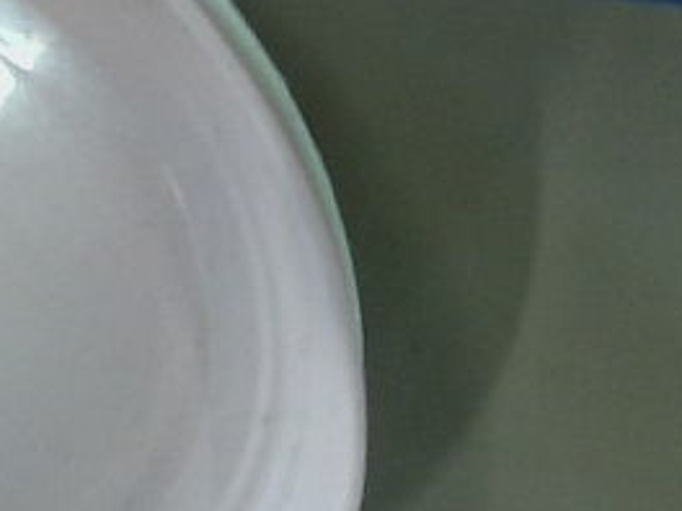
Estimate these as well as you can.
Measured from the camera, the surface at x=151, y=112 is 19 centimetres away.
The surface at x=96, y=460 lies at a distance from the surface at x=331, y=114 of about 9 centimetres.
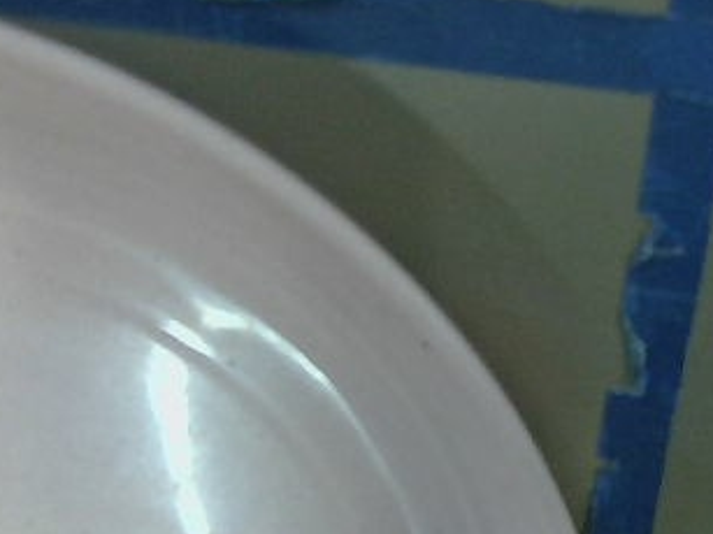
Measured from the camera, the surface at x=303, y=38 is 14 centimetres away.
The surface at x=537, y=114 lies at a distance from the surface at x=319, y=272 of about 4 centimetres.
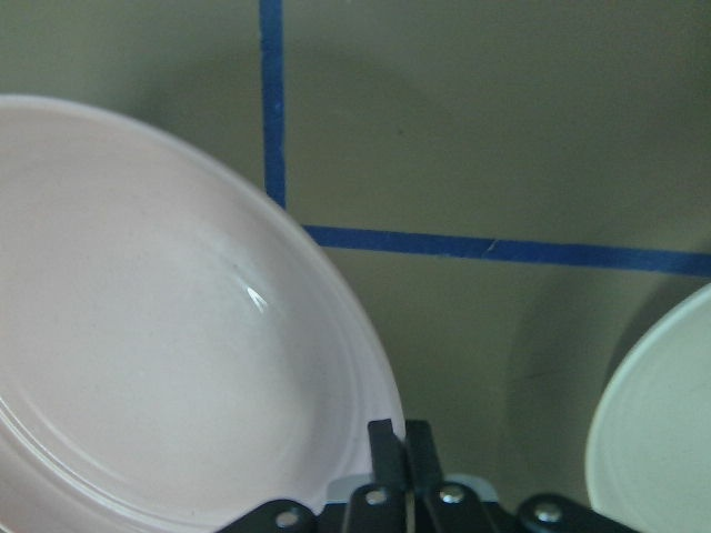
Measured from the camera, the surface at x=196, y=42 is 24 centimetres away.
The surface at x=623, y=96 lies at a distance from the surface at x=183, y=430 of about 22 centimetres.
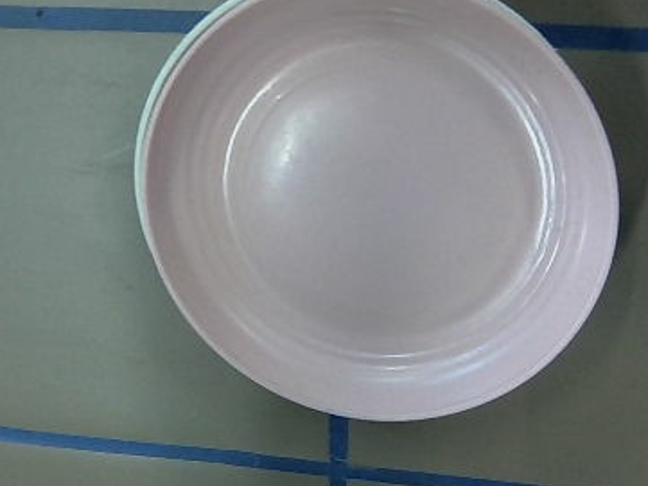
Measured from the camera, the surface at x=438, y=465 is 45 centimetres away.
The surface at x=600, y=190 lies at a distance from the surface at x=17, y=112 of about 27 centimetres.
